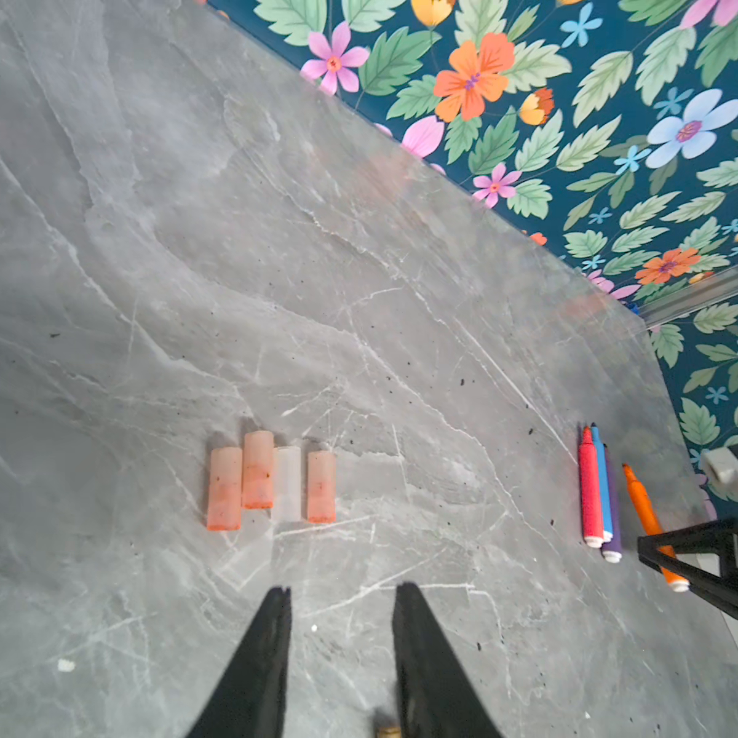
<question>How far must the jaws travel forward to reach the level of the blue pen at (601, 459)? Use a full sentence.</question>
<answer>The remaining forward travel before the fingers are even with the blue pen at (601, 459) is 0.285 meters.</answer>
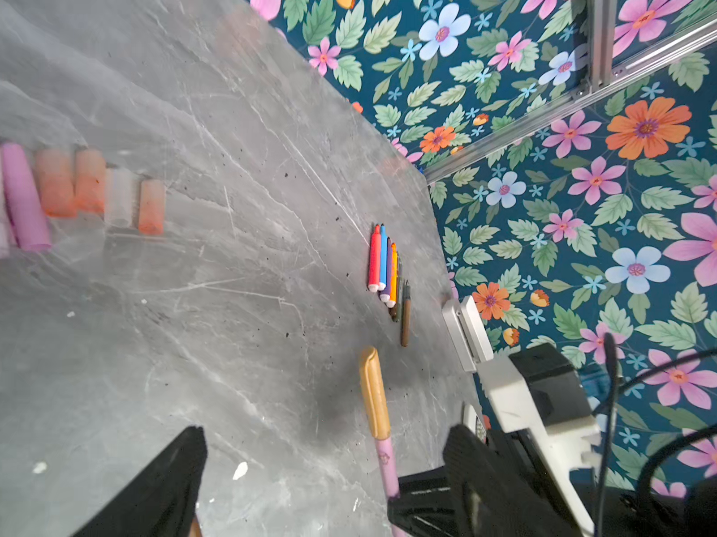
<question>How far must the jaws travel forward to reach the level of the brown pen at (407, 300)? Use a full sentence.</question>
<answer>The remaining forward travel before the fingers are even with the brown pen at (407, 300) is 0.379 meters.</answer>
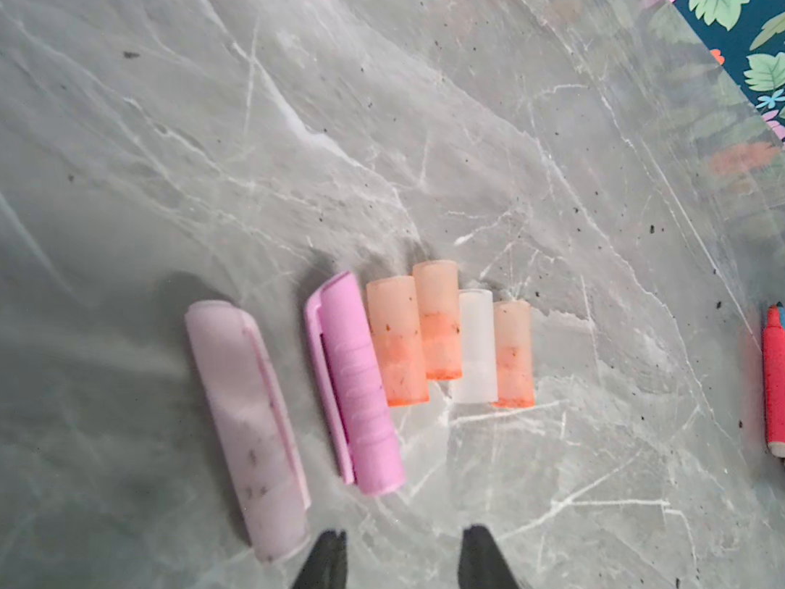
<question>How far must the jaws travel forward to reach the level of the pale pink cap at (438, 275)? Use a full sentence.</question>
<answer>The remaining forward travel before the fingers are even with the pale pink cap at (438, 275) is 0.081 meters.</answer>
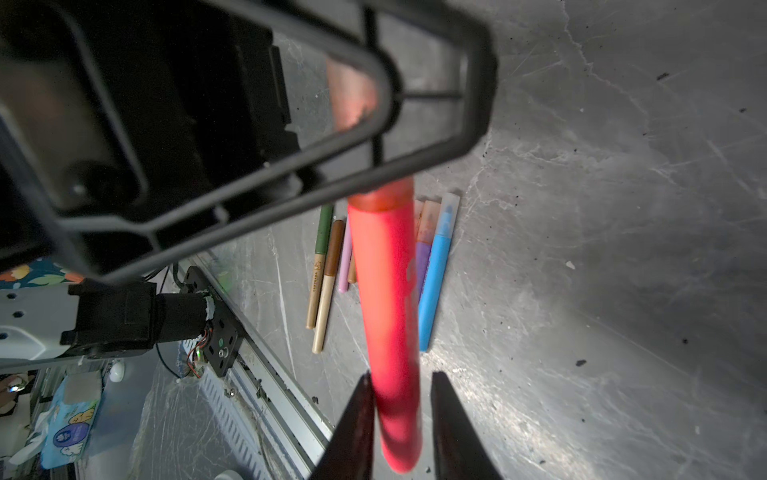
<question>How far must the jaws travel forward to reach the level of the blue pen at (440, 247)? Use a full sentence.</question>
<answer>The remaining forward travel before the fingers are even with the blue pen at (440, 247) is 0.139 meters.</answer>
